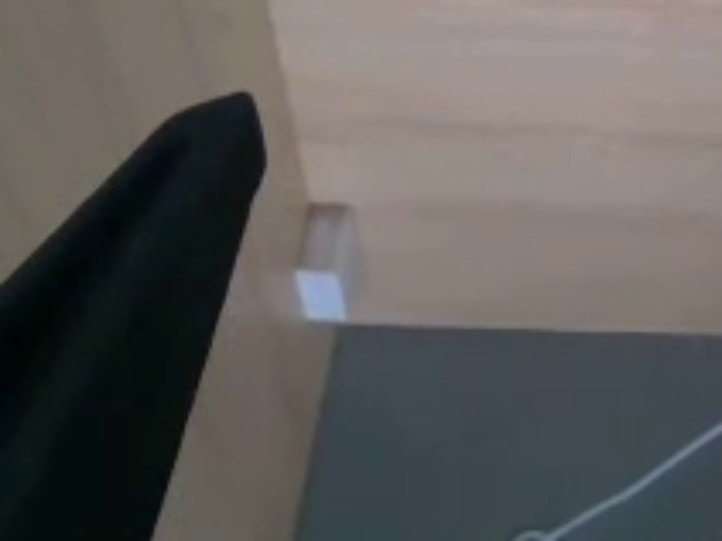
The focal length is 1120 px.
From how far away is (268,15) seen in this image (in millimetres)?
973

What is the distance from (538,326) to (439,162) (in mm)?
299

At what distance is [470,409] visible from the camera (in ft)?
4.24

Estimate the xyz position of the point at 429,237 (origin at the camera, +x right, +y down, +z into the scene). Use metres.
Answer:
(0.077, -0.033, 1.212)

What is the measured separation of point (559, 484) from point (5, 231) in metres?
0.80

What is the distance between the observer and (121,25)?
68.0 cm

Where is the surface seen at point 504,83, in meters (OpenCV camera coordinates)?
(0.132, -0.168, 1.017)

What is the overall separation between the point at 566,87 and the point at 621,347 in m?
0.41

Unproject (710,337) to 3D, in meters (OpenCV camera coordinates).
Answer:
(0.410, 0.083, 1.288)

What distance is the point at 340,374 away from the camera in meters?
1.34

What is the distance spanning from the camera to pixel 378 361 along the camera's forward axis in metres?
1.34

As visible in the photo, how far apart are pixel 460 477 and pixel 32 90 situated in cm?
78.3

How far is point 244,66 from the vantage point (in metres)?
0.91

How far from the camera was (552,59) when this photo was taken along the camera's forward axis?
0.98 meters

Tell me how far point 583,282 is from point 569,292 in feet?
0.09

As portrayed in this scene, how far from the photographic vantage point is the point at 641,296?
124.8cm

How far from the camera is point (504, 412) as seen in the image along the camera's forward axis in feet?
4.21
